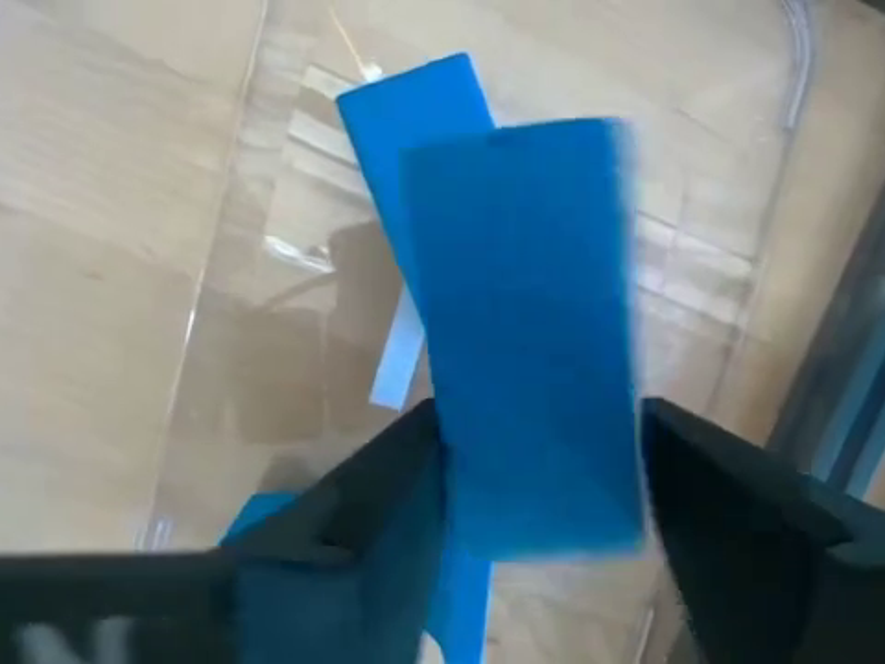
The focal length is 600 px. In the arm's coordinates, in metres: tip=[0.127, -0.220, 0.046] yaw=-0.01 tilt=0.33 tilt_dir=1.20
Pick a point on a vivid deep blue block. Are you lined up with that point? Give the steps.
Vivid deep blue block: at (524, 332)
Where the gripper would land: (543, 433)
Gap right in the picture ≈ -0.007 m
Gap up in the picture ≈ 0.019 m
Picture right, in the arm's axes = (cos(yaw), sin(yaw)) = (cos(-0.01), sin(-0.01)) = (1.000, -0.010)
Picture up, in the arm's axes = (-sin(yaw), cos(yaw)) = (0.010, 1.000)
Move = gap right × picture right + gap up × picture up = -0.007 × (1.000, -0.010) + 0.019 × (0.010, 1.000) = (-0.007, 0.019) m
Target = tip + move = (0.127, -0.220) + (-0.007, 0.019) = (0.120, -0.201) m
Length of the move = √((-0.007)² + 0.019²) = 0.02025 m
Lined up (within 0.02 m)? 0.02025 ≥ 0.02, so no
